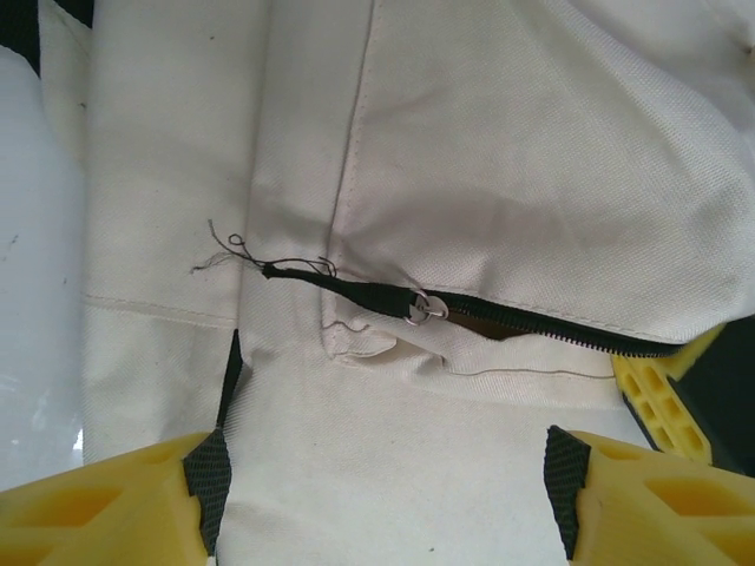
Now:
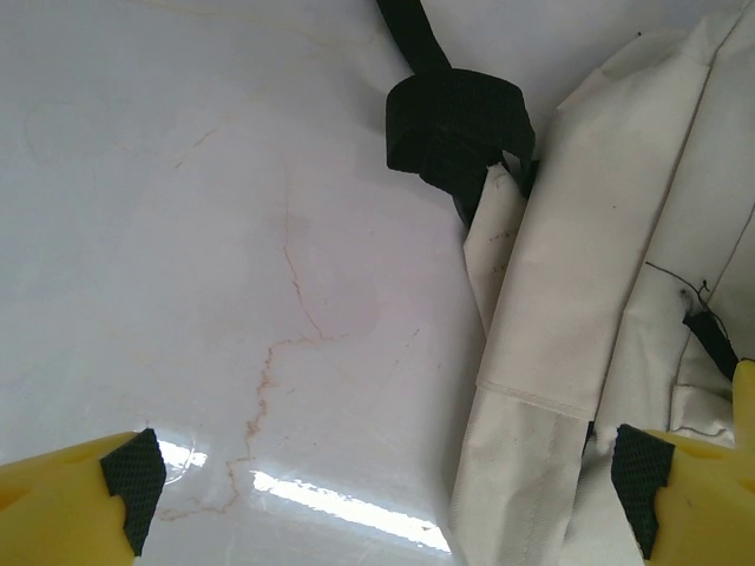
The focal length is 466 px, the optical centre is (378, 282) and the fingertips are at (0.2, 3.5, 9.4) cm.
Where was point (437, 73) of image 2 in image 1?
out of view
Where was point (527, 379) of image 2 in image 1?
[141, 285]
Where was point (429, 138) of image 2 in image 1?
out of view
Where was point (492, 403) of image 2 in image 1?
[106, 323]
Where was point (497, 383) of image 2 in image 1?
[100, 296]
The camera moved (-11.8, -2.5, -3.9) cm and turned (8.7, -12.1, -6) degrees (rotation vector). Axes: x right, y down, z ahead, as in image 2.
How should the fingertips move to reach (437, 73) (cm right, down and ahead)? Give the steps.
Same point in image 1: out of view, so can't triangulate
Depth ≈ 17.5 cm
Right of the camera = (x - centre x) * depth / focal length = (437 - 378) * 17.5 / 466 = 2.2 cm
Down from the camera = (y - centre y) * depth / focal length = (73 - 282) * 17.5 / 466 = -7.8 cm
From the fingertips = (right, down, depth) - fingertips = (2.2, -7.8, 17.5) - (0.2, 3.5, 9.4) = (2.0, -11.3, 8.1) cm
Is that point where the fingertips would close? no
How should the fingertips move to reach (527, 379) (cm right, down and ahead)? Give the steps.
Same point in image 1: (141, 285)
Lens distortion: small
Corrected for the turn = (141, 285) rotated by (-8.7, 12.1, 6) degrees = (250, 335)
Parallax in x = 250 - 527 = -277 px
Pixels from centre = 250 - 378 = -128 px
Depth = (focal length * move right - pixels from centre * move ahead) / parallax = (466 * (-11.8) - (-128) * (-3.9)) / (-277) = (-5498.8 - 499.2) / (-277) = -5998 / (-277) = 21.7 cm
Right of the camera = (x - centre x) * depth / focal length = (527 - 378) * 21.7 / 466 = 6.9 cm
Down from the camera = (y - centre y) * depth / focal length = (379 - 282) * 21.7 / 466 = 4.5 cm
From the fingertips = (right, down, depth) - fingertips = (6.9, 4.5, 21.7) - (0.2, 3.5, 9.4) = (6.7, 1.0, 12.3) cm
Is that point where the fingertips would close? no
